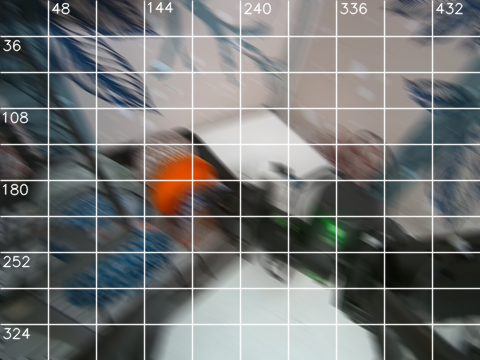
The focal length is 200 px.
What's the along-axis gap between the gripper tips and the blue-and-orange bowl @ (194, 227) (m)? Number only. 0.201
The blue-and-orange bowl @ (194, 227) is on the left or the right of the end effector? left
